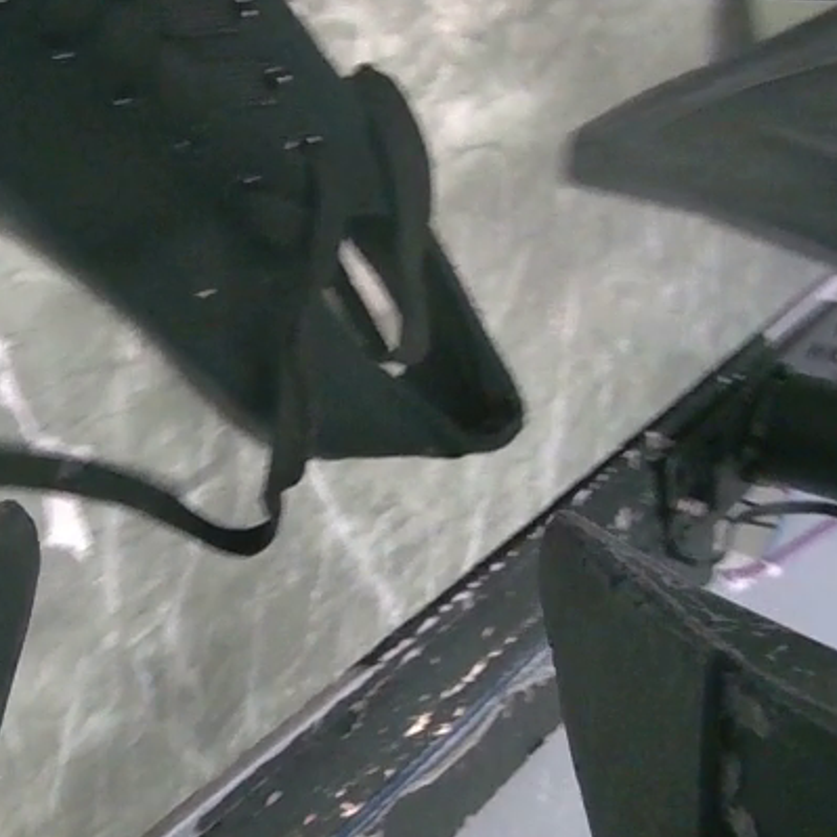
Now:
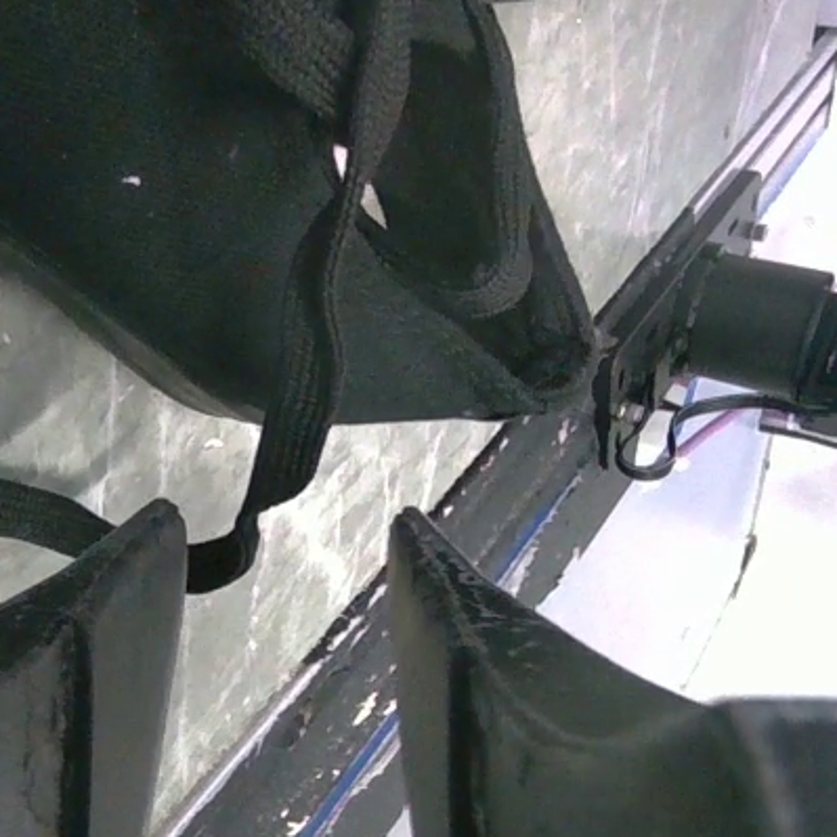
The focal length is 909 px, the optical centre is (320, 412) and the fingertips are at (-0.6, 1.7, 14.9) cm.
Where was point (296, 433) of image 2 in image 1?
[288, 445]
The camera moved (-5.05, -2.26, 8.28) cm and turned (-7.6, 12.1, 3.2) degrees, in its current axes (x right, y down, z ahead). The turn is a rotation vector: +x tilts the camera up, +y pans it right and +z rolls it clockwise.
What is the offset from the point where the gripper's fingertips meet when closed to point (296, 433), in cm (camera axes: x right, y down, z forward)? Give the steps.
In image 1: (288, 445)
Lens distortion: small
Without the rotation = (288, 445) rotated by (7.6, -12.1, -3.2) degrees = (89, 330)
Shift in x = 89 - 296 = -207 px
Pixels from centre = 89 - 320 = -231 px
Depth = (focal length × move right - pixels from centre × move ahead) / shift = (909 × (-5.05) - (-231) × 8.28) / (-207) = (-4590.45 - (-1912.68)) / (-207) = -2677.77 / (-207) = 12.9 cm
Right of the camera = (x - centre x) × depth / focal length = (296 - 320) × 12.9 / 909 = -0.3 cm
Down from the camera = (y - centre y) × depth / focal length = (433 - 412) × 12.9 / 909 = 0.3 cm
Offset = (right, down, depth) - fingertips = (-0.3, 0.3, 12.9) - (-0.6, 1.7, 14.9) = (0.3, -1.4, -2.0) cm
Is that point where the fingertips would close? no
